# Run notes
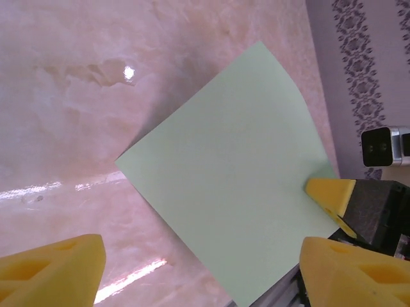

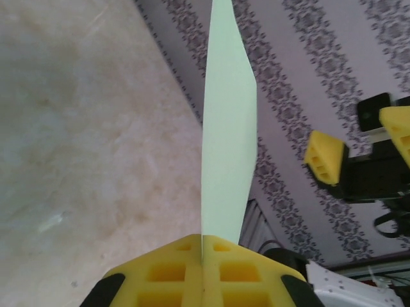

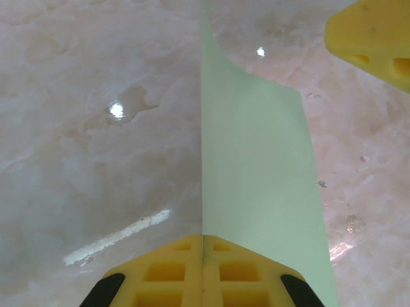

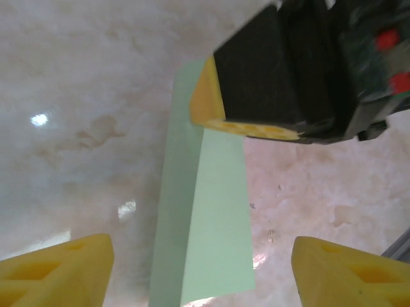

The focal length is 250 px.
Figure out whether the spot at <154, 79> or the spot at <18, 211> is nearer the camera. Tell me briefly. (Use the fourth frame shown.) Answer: That would be the spot at <18, 211>.
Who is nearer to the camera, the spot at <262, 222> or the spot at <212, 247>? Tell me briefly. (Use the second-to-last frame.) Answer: The nearer one is the spot at <212, 247>.
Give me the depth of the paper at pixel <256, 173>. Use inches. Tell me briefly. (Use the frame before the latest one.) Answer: Approximately 8.2 inches.
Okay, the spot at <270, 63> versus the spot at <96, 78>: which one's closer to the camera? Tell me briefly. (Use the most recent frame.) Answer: The spot at <270, 63>, I think.
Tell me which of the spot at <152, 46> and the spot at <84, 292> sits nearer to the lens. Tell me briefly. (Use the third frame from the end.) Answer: The spot at <84, 292> is the nearer one.
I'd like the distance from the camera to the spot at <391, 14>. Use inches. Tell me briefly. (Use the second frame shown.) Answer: That's 21.1 inches.
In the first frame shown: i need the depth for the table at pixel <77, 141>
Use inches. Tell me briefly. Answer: It's roughly 8.2 inches from the lens.
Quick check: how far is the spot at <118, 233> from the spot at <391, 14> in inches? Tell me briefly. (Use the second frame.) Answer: I get 27.1 inches.
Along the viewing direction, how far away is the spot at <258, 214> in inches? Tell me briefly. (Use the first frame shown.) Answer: The depth is 9.0 inches.
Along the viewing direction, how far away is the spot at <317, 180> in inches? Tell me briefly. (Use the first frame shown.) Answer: About 8.9 inches from the camera.
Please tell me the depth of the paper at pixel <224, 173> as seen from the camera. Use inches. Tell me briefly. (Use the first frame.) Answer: The paper at pixel <224, 173> sits about 9.0 inches away.
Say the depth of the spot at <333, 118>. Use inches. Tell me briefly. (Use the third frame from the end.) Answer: 25.0 inches from the camera.
